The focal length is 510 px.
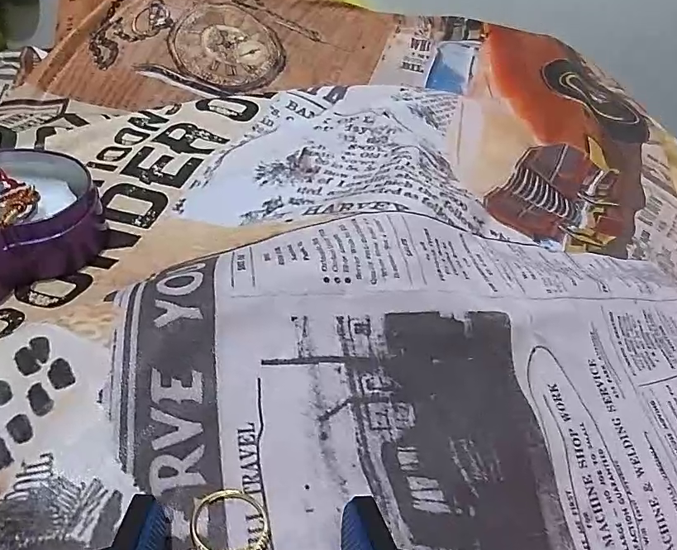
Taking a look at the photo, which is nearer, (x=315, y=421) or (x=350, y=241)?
(x=315, y=421)

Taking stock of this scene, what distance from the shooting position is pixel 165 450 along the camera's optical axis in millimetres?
125

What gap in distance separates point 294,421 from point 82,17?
0.594 m

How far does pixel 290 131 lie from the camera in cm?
32.4

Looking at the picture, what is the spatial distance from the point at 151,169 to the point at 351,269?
0.492 feet

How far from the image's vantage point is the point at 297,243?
0.196 m

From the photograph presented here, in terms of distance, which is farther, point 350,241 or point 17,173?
point 17,173

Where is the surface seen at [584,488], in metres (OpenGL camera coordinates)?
(0.091, -0.069, -0.155)

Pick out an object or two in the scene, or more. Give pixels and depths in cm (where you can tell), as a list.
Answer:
- newspaper-print bedspread [428, 334]: 18.0 cm
- gold ring [226, 533]

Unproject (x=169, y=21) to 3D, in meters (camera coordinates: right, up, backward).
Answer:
(-0.170, 0.295, -0.505)

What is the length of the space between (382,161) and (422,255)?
0.101 meters

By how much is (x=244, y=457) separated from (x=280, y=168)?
0.189m

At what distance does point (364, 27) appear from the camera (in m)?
0.658

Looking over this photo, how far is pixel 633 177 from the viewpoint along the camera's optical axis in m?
0.443

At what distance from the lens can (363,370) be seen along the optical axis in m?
0.161

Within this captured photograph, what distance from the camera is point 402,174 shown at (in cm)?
25.7

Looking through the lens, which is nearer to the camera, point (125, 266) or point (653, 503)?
point (653, 503)

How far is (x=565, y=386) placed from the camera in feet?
0.619
